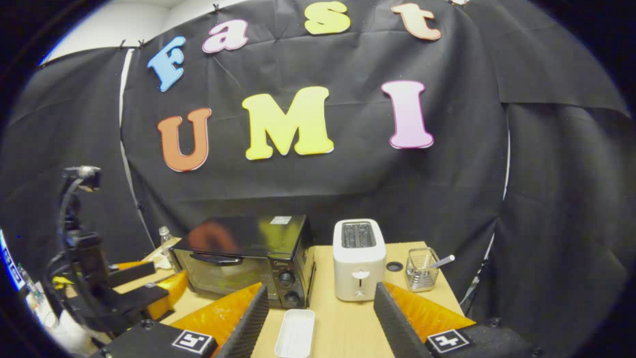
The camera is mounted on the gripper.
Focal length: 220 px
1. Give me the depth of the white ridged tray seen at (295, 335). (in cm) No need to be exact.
about 35 centimetres
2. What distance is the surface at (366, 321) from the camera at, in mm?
about 395 millimetres
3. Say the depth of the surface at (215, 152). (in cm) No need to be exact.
about 88 centimetres
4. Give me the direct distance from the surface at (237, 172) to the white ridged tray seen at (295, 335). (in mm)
about 741 millimetres
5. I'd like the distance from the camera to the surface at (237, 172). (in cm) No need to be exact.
about 89 centimetres
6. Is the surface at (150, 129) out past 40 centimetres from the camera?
yes
